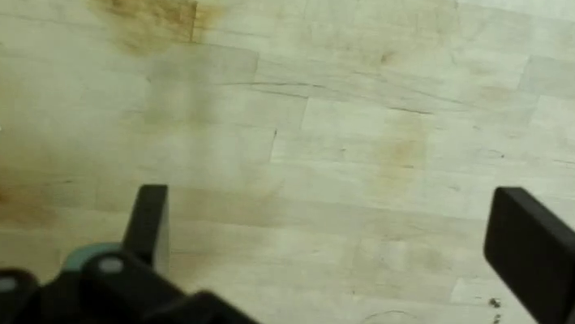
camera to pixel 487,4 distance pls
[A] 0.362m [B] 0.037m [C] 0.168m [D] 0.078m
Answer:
A
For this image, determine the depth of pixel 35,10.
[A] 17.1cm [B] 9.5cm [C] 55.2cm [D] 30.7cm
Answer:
D
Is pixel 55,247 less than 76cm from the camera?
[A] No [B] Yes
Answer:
B
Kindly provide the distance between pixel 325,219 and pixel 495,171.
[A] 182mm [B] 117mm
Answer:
B
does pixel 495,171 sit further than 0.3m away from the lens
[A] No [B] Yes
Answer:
B
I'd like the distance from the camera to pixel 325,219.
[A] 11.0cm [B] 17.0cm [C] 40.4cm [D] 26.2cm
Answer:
C
